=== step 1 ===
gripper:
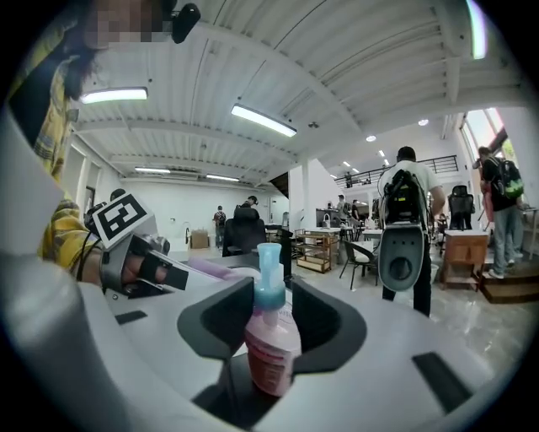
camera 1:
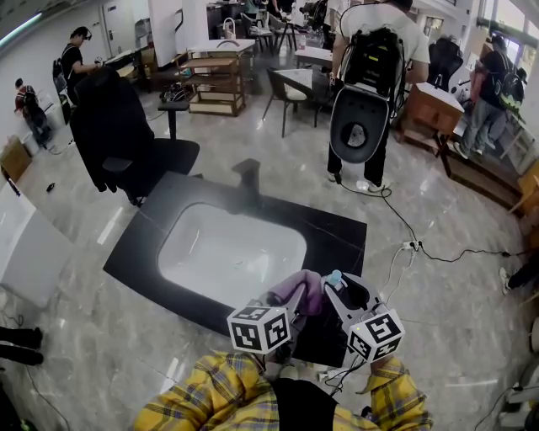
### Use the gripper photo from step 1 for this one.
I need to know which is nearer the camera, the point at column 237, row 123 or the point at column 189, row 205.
point at column 237, row 123

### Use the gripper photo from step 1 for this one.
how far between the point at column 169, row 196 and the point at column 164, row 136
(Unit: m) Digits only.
2.48

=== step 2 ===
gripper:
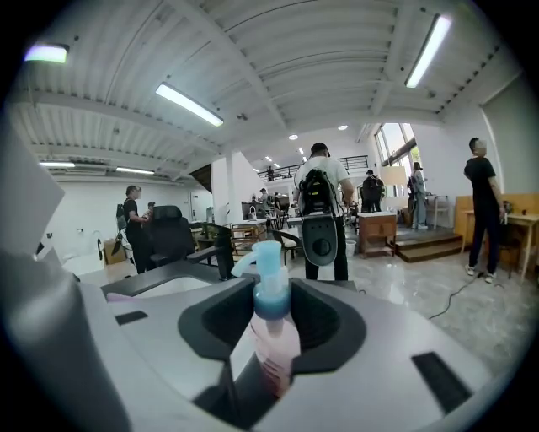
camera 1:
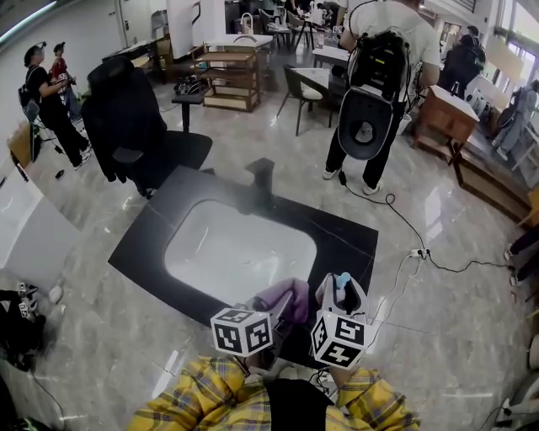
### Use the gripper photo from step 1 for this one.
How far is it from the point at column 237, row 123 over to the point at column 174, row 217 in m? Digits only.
3.91

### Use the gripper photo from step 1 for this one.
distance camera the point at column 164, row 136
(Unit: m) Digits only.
2.10

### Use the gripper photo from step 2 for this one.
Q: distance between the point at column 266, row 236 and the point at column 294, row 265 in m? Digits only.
1.09

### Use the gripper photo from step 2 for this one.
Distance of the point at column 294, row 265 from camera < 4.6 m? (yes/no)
yes

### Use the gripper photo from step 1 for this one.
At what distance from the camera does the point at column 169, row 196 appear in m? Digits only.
3.90

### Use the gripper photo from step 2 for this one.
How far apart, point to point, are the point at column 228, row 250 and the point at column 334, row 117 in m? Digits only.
3.09

